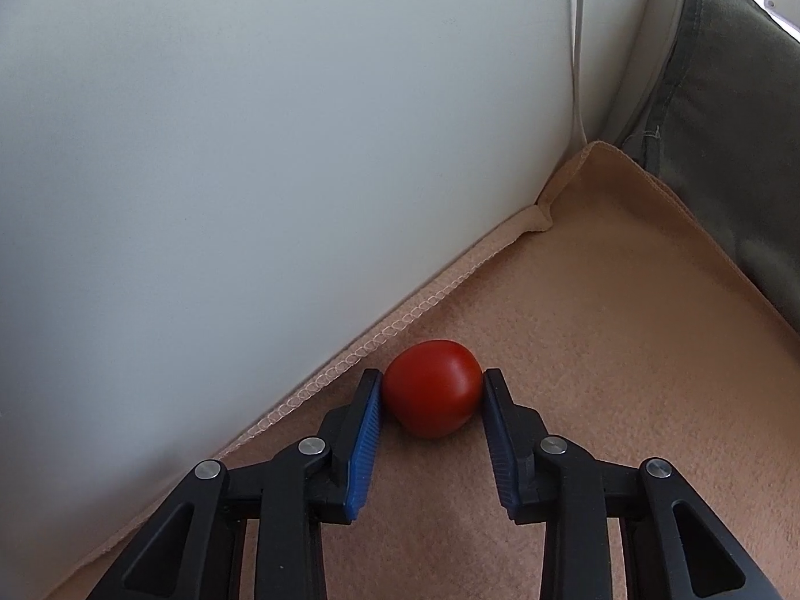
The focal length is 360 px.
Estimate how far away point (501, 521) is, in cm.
9.6
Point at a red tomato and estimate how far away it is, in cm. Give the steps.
Location: (431, 387)
Endpoints: (397, 418), (471, 354)
Size in pixels = √((471 − 397)² + (418 − 354)²) = 98 px
Real size ≈ 3.0 cm
Distance = focal length × real size / size in pixels = 360 × 3.0 / 98 = 11.0 cm
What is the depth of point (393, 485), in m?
0.099
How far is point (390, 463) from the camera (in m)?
0.104
